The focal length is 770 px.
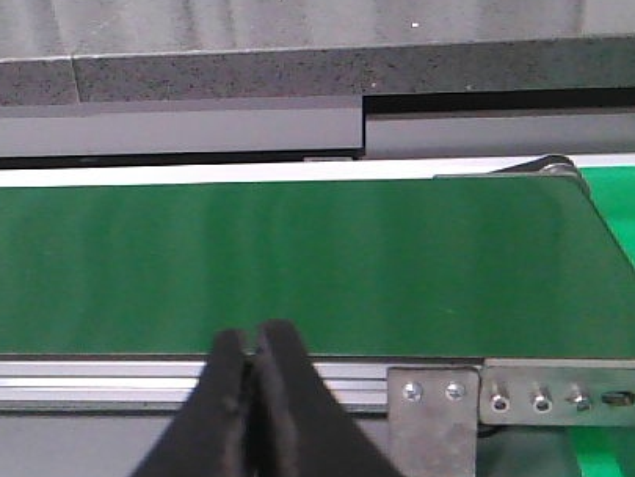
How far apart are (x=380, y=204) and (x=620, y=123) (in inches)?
11.49

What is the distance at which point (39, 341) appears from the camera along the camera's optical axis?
1.035ft

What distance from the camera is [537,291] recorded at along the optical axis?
0.341m

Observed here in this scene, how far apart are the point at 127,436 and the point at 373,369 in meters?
0.135

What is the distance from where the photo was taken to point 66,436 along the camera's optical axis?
0.370m

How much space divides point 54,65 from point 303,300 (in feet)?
1.148

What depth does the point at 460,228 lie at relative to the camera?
388mm

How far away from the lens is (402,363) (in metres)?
0.306

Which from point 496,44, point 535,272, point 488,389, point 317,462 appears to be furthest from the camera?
point 496,44

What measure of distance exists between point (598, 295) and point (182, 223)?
0.197m

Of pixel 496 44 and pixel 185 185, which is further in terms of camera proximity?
pixel 496 44

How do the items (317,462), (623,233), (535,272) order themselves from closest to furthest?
(317,462)
(535,272)
(623,233)

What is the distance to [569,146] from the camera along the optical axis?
624 millimetres

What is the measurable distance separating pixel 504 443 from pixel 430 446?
6.1cm

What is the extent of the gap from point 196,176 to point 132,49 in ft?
0.367

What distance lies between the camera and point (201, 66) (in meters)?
0.578

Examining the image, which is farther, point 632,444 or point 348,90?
point 348,90

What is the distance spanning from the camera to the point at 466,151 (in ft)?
2.059

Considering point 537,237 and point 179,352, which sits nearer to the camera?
point 179,352

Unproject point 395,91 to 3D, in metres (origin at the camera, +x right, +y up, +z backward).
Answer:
(0.059, 0.111, -0.586)

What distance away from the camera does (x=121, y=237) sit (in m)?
0.386

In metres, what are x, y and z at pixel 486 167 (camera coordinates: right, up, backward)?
(0.129, 0.055, -0.606)

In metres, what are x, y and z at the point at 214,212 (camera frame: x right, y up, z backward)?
(-0.055, 0.014, -0.406)
